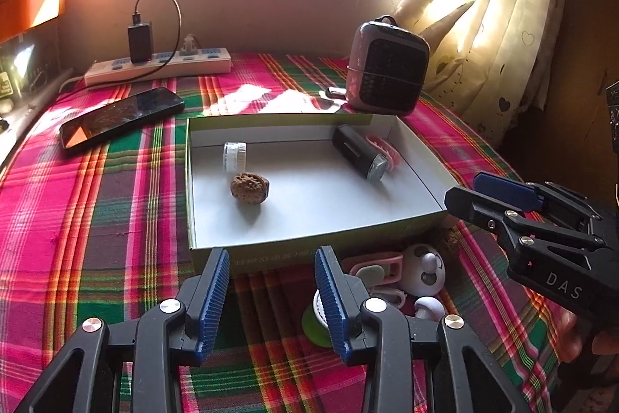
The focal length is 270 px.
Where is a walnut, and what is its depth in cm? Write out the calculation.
Location: (250, 188)
Opposite edges: (230, 185), (268, 191)
Apparent span = √((268 − 230)² + (191 − 185)²) = 38 px
True span ≈ 2.9 cm
Depth = focal length × true span / apparent span = 270 × 2.9 / 38 = 20.6 cm
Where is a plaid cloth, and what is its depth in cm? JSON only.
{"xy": [87, 236], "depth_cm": 17.6}
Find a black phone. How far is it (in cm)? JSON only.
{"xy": [94, 127], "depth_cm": 26.0}
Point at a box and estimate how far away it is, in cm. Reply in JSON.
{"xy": [320, 202], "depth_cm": 22.7}
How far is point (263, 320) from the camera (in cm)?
15.2
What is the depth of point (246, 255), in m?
0.15
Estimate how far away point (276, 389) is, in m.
0.12
